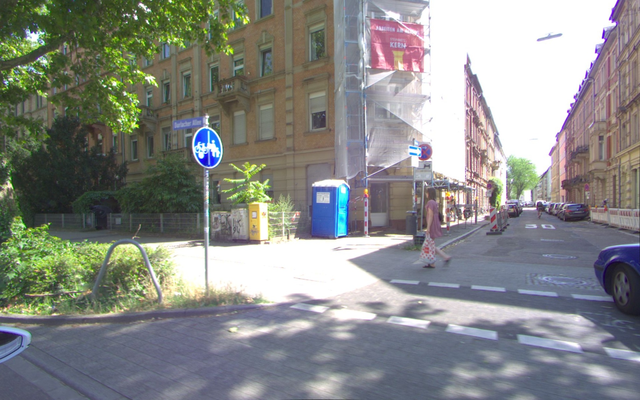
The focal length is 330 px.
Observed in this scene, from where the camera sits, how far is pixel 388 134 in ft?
50.5

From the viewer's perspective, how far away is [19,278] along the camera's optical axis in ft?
17.1

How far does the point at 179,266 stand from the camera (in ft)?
25.6

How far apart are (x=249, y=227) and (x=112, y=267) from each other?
6184 millimetres

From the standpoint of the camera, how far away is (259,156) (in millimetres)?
19426

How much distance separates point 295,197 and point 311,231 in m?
4.96

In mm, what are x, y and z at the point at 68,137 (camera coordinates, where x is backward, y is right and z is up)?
(-22125, -17060, 4466)

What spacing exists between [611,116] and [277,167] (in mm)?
30887

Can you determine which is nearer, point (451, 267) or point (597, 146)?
point (451, 267)

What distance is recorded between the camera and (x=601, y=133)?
31.3m

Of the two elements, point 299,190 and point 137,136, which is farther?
point 137,136

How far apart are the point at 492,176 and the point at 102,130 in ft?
202

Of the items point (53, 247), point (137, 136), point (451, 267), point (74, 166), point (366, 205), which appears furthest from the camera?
point (137, 136)

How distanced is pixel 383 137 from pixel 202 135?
11.6m

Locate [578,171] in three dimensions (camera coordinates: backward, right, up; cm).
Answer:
(-4870, 3845, 497)

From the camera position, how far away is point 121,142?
27.9 m

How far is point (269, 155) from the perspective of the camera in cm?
1899

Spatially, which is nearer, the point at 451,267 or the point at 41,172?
the point at 451,267

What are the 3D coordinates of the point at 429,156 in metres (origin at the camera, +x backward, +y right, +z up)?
(-11.56, 3.86, 1.70)

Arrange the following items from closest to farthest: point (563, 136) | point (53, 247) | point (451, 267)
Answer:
1. point (53, 247)
2. point (451, 267)
3. point (563, 136)

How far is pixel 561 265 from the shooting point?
7.83 metres

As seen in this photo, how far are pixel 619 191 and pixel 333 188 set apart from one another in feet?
92.8

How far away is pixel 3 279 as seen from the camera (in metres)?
4.87
